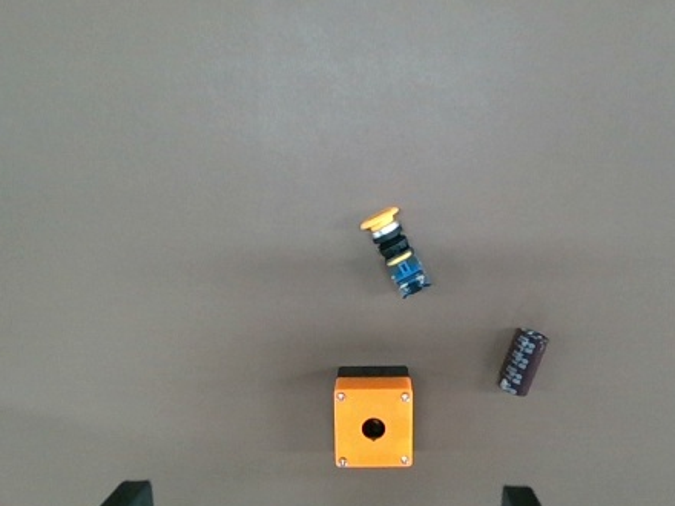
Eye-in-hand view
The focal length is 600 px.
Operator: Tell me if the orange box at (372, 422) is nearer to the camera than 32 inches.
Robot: Yep
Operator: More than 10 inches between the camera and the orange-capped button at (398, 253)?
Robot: Yep
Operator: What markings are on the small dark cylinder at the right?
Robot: It has pale printed lettering along its side.
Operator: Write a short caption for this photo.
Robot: Electrical parts on a plain grey surface
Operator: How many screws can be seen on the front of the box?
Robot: Four screws
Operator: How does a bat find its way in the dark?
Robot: Many bats make high-pitched calls and listen for the echoes.
